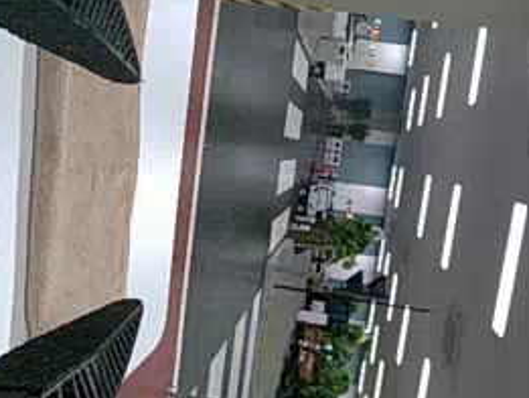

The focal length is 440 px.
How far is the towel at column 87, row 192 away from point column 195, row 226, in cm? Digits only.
305

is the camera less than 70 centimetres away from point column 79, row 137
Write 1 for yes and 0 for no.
1

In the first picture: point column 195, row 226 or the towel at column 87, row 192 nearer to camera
towel at column 87, row 192

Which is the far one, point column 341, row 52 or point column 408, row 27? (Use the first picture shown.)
point column 408, row 27

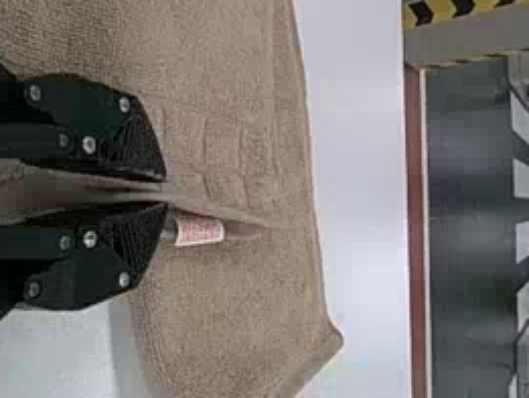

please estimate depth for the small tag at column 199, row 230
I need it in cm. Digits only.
25

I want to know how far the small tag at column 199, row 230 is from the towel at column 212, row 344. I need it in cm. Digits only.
7

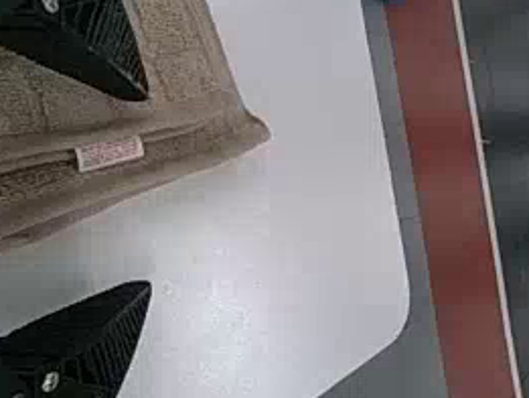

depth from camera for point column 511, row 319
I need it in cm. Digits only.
273

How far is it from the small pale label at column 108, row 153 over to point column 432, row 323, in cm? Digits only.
216

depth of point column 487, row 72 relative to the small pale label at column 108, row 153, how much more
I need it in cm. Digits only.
270

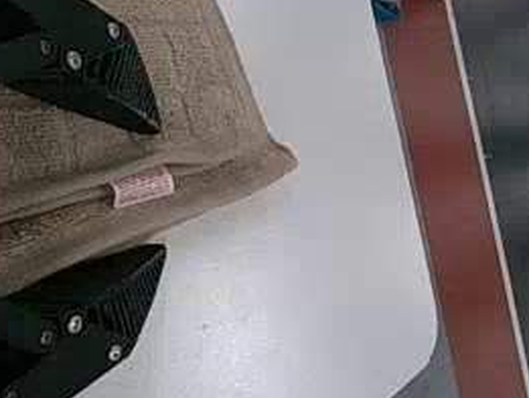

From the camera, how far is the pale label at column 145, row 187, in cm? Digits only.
20

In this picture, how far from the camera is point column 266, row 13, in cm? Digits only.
28

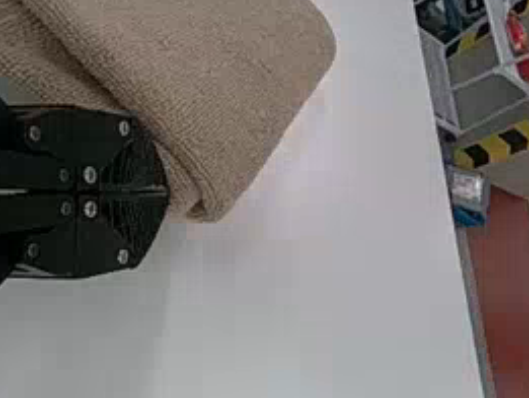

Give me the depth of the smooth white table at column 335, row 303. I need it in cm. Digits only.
29

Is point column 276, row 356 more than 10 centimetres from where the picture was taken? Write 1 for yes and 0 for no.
1

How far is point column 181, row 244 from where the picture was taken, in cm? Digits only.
24

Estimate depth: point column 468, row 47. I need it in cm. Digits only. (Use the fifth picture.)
216

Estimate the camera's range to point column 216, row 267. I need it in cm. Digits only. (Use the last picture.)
25

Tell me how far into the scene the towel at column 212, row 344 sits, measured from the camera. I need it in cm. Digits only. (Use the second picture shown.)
27

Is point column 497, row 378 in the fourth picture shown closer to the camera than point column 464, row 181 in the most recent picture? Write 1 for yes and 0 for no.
0

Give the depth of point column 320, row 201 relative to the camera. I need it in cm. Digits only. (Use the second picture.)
38

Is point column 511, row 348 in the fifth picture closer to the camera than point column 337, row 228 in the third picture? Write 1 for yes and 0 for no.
0

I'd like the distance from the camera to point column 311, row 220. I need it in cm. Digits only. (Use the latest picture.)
30

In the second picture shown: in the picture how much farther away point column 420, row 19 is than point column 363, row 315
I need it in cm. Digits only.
162

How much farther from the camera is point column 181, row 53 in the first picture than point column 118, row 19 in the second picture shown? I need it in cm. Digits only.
42

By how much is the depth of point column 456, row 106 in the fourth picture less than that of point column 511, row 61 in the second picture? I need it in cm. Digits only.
310

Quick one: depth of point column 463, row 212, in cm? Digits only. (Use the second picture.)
376

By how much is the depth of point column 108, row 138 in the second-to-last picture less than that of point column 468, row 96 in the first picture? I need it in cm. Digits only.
608

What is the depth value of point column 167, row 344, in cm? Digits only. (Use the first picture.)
325

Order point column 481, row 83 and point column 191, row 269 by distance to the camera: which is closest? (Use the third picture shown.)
point column 191, row 269

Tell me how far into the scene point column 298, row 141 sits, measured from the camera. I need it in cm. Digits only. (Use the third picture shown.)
30

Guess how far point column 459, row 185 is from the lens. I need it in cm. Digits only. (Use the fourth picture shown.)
242

